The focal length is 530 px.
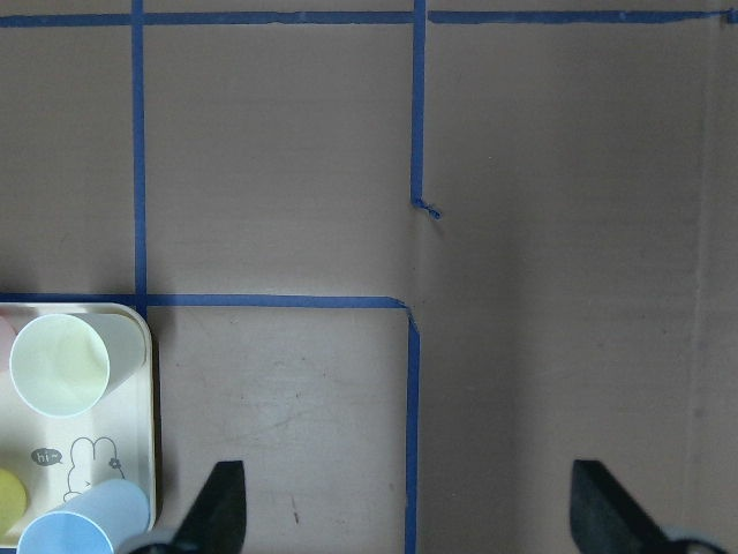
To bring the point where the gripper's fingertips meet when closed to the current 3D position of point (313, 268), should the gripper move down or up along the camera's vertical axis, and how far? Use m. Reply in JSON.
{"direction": "up", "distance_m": 0.067}

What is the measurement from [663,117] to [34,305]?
1.853ft

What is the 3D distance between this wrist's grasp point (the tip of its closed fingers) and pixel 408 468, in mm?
331

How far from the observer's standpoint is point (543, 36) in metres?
0.445

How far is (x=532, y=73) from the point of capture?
0.447 metres

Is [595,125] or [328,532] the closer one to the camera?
[595,125]

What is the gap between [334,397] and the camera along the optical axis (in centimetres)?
47.1

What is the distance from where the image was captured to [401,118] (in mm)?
453

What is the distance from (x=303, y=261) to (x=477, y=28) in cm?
24.4

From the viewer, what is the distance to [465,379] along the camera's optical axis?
466mm

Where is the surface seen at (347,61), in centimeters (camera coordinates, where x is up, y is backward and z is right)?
(18.4, -45.2, -2.0)

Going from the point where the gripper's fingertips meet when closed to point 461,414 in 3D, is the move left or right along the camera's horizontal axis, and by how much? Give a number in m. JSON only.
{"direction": "right", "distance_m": 0.066}

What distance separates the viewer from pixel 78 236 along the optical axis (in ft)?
1.547

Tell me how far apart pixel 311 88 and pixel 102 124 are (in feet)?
0.609

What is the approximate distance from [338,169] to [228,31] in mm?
149

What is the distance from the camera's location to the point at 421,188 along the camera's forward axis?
0.456 m

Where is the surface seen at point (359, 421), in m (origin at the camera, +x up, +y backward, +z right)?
(-0.126, -0.472, -0.011)

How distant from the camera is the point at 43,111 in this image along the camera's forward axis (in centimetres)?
46.5

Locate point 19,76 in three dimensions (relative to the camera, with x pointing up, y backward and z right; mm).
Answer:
(177, -464, -308)

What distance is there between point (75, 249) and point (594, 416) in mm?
477

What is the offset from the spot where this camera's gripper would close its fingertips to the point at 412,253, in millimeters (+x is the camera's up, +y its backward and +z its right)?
(80, -300, 22)

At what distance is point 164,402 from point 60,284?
140mm

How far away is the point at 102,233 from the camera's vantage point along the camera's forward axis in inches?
18.52
